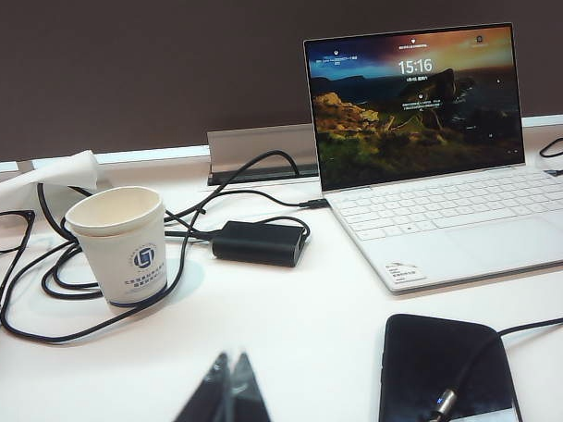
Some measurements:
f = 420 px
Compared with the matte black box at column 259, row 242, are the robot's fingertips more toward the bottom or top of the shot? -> bottom
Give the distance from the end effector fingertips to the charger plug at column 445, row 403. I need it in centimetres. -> around 20.9 cm
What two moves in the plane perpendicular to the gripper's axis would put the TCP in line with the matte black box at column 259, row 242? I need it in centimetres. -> 1.0 cm to the left and 16.4 cm down
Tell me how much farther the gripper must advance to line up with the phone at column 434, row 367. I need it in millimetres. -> around 130 mm
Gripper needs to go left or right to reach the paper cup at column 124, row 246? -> left
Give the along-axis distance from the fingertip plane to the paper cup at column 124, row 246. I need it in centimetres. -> around 20.7 cm
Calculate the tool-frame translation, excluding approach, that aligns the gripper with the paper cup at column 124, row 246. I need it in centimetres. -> 11.2 cm to the left and 11.3 cm down
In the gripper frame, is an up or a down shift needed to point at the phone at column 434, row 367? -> down
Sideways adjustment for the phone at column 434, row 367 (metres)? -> 0.114 m to the right
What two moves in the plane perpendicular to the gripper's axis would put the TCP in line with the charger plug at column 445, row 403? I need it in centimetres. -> 11.0 cm to the right and 14.8 cm down
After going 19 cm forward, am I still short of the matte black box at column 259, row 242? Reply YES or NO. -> YES
